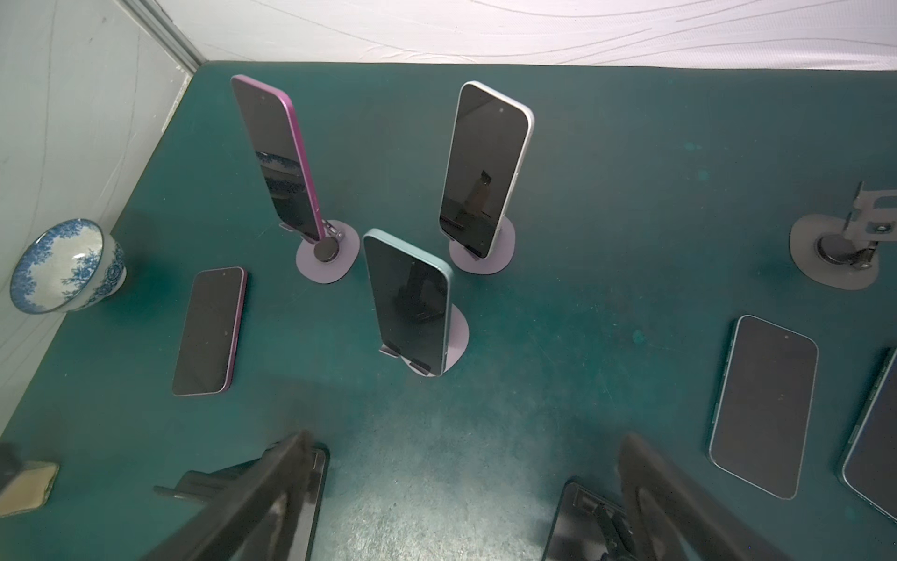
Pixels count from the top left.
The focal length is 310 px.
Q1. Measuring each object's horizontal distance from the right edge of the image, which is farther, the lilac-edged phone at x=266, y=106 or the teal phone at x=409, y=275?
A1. The lilac-edged phone.

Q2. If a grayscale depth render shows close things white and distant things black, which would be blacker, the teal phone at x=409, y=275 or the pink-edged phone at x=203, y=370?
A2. The pink-edged phone.

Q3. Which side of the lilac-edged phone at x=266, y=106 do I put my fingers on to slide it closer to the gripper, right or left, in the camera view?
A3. Left.

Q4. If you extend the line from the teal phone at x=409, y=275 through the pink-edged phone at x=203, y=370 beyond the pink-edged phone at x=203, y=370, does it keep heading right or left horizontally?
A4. Left.

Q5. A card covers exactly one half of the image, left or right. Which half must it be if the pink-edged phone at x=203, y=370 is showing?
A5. Right.

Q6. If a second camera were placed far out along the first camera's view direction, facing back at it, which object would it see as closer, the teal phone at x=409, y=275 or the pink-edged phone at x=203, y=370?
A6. The pink-edged phone.

